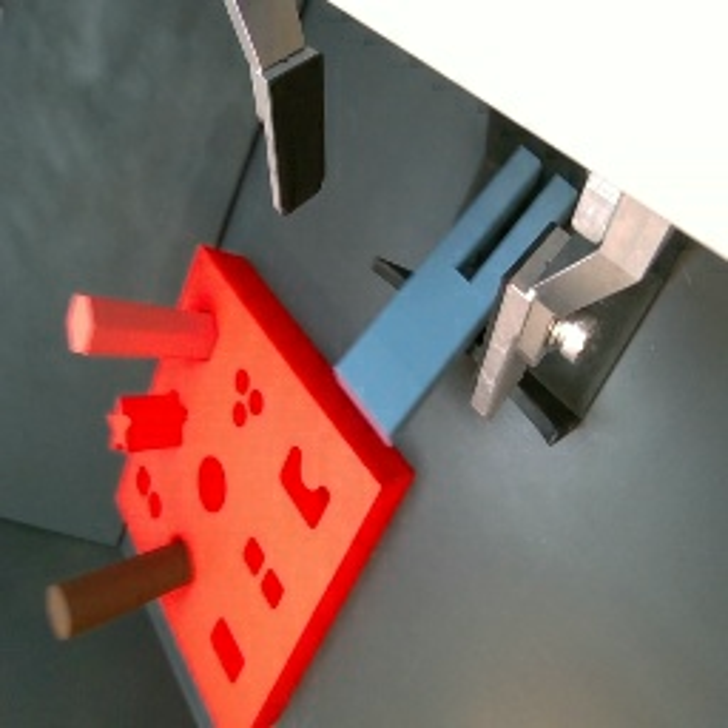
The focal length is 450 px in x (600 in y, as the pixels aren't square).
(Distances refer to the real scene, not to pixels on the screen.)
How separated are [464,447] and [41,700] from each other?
44.0 cm

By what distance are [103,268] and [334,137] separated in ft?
0.810

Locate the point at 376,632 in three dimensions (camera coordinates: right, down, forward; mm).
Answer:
(16, 153, 340)

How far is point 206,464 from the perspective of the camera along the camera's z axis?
1.269 ft

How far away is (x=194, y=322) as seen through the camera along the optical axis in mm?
356

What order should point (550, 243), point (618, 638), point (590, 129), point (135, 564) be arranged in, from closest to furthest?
point (590, 129) → point (550, 243) → point (618, 638) → point (135, 564)

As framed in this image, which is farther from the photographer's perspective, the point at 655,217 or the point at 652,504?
the point at 652,504

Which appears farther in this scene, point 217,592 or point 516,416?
point 217,592

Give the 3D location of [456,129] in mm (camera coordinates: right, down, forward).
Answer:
(70, -124, 308)

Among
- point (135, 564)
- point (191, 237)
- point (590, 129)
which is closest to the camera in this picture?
point (590, 129)

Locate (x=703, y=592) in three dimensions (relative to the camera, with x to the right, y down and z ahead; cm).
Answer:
(18.1, 8.8, 23.0)

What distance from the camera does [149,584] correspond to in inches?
13.93

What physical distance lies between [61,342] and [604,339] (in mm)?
484

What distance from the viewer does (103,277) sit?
0.434m

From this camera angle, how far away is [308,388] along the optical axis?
321mm

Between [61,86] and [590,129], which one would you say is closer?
[590,129]

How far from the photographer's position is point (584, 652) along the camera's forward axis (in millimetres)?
260

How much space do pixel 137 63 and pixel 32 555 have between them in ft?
1.356

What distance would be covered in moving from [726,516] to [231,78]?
1.383 feet

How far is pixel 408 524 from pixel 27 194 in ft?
1.316

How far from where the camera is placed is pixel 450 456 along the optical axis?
0.308 metres

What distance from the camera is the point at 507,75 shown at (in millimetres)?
73

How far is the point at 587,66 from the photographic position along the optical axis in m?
0.063
